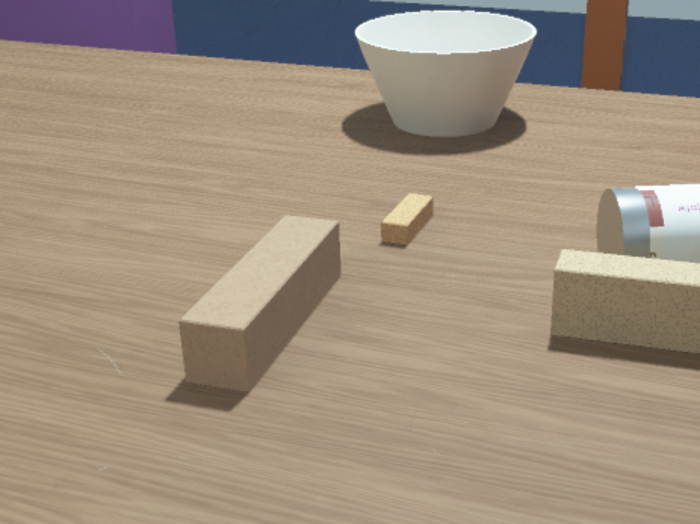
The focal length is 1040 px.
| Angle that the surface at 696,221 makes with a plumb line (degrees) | 38 |
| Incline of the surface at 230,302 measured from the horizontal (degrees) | 0 |
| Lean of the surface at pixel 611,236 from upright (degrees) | 0 |
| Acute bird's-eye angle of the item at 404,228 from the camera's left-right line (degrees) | 67 |
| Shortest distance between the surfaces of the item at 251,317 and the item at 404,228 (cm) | 5.3 |
